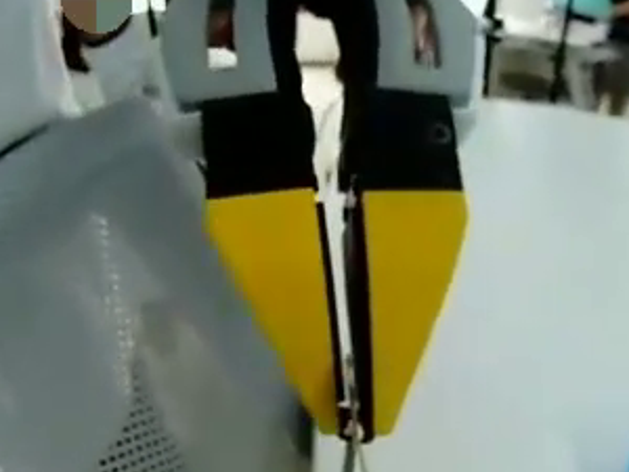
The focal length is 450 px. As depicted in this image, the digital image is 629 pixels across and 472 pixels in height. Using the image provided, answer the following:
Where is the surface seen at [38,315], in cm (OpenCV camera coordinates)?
(-9.7, 2.5, 13.2)

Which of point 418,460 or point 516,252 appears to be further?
point 516,252

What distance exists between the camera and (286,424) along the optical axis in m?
0.201

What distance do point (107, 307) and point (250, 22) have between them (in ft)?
0.375

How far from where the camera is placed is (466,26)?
0.317 ft

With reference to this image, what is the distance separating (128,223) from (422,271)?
0.411 feet

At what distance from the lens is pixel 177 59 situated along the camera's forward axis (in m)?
0.090

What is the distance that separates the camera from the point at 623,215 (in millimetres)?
353

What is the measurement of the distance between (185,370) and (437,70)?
0.489 feet

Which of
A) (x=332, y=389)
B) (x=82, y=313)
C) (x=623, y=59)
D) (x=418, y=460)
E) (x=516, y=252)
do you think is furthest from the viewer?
(x=623, y=59)

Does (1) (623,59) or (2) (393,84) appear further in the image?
(1) (623,59)

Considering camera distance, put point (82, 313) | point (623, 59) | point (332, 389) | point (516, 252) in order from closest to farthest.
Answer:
1. point (332, 389)
2. point (82, 313)
3. point (516, 252)
4. point (623, 59)

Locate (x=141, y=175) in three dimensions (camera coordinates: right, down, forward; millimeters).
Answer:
(-71, -26, 171)

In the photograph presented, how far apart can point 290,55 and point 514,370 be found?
7.86 inches

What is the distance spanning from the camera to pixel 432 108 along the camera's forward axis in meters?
0.091

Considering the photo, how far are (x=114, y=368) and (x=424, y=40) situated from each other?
0.488ft

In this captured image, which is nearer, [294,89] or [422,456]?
[294,89]

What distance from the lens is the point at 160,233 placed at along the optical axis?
17.5 centimetres

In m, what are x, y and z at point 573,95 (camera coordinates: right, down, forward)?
(1.301, -0.763, 1.928)

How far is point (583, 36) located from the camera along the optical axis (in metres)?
1.763

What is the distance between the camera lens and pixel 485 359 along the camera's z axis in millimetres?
223

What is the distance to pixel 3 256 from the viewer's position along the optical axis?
123mm

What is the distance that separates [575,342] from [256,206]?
0.230m
